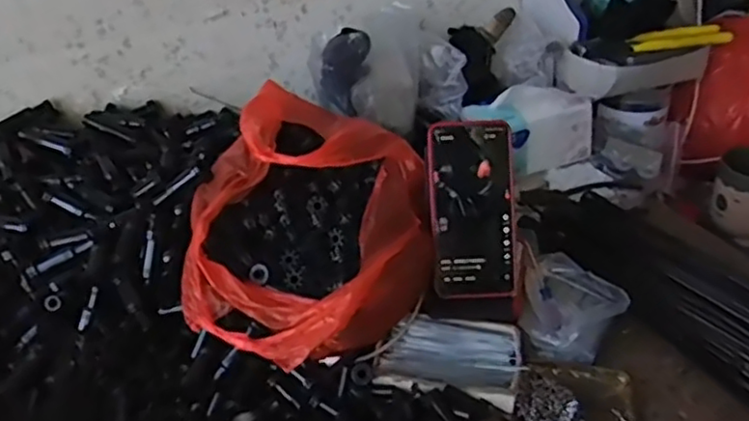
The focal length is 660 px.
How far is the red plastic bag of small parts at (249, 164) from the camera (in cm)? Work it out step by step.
Edge pixels: (368, 121), (265, 359)
True size across the view ≈ 24.2 cm
Apparent size = √((368 - 265)² + (359 - 121)²) = 259 px
Depth = focal length × true size / apparent size = 660 × 24.2 / 259 = 61.7 cm
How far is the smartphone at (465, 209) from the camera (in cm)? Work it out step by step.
Edge pixels: (467, 121), (477, 297)
True size across the view ≈ 16.5 cm
Apparent size = √((477 - 467)² + (297 - 121)²) = 176 px
Depth = focal length × true size / apparent size = 660 × 16.5 / 176 = 61.9 cm
